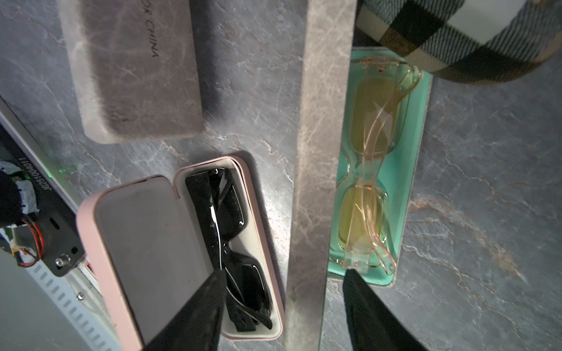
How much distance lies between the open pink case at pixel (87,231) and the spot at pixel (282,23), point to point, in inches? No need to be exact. 7
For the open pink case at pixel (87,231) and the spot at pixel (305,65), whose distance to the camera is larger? open pink case at pixel (87,231)
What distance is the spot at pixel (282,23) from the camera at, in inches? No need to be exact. 6
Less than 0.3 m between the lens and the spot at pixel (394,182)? yes
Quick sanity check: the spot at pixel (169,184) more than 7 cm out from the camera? yes
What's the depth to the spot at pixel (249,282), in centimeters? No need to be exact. 18
